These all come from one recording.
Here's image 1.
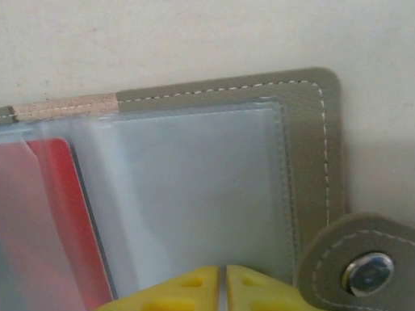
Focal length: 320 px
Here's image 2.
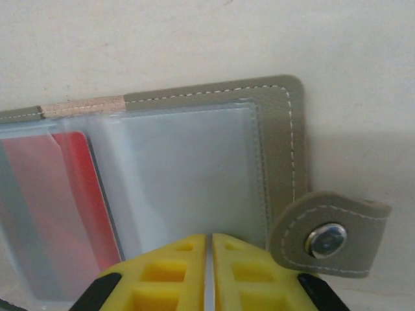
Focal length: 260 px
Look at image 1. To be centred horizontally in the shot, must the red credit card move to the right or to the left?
Right
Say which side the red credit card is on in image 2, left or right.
Left
